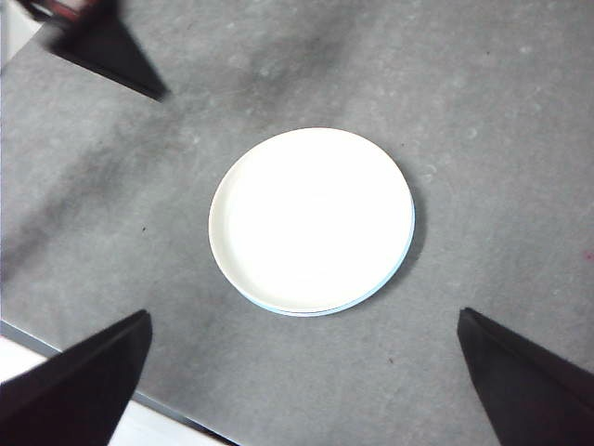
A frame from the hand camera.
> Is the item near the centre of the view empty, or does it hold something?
The item near the centre is empty.
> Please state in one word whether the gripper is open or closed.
Open
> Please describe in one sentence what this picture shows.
The picture shows a round white plate on a dark grey surface, with blurred dark gripper fingers at the lower corners and a blurred dark object at the upper left.
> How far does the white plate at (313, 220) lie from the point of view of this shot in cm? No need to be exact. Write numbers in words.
forty-four centimetres
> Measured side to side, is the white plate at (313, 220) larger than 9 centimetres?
yes
